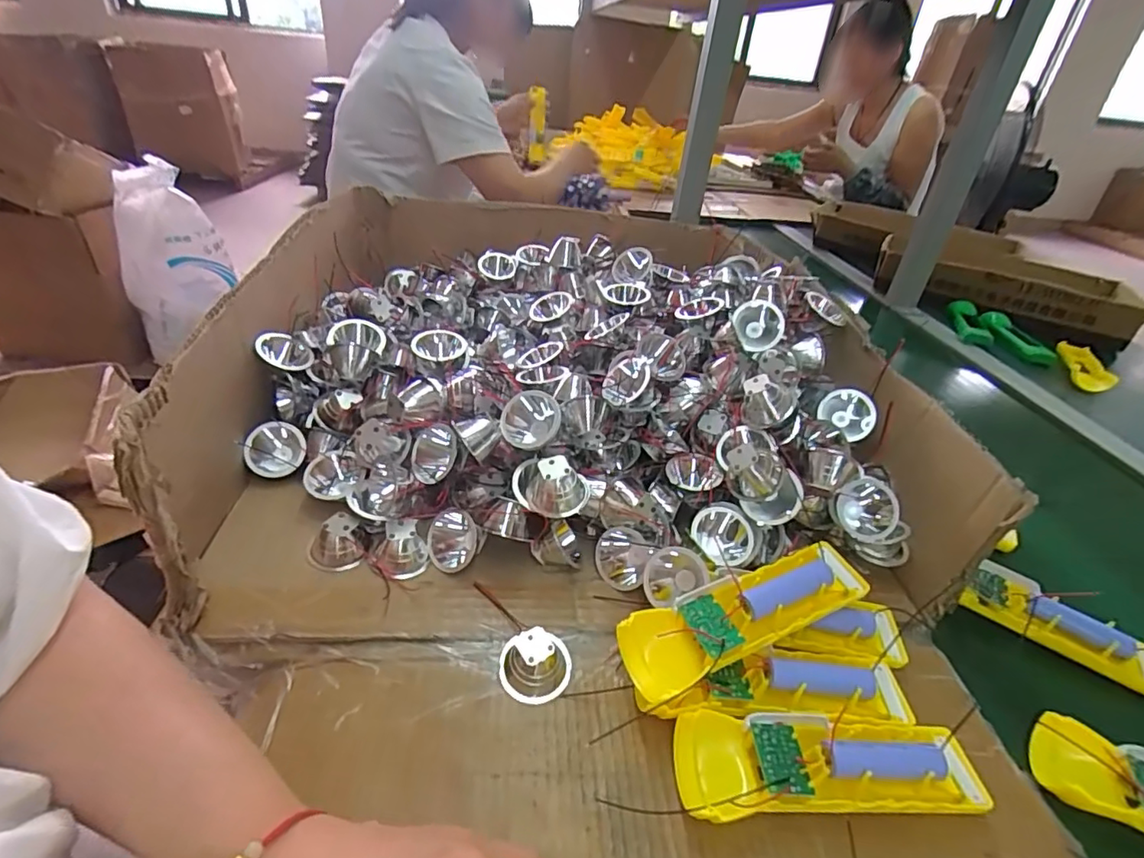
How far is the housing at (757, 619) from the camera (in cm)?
33.3
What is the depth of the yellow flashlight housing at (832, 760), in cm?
28.7
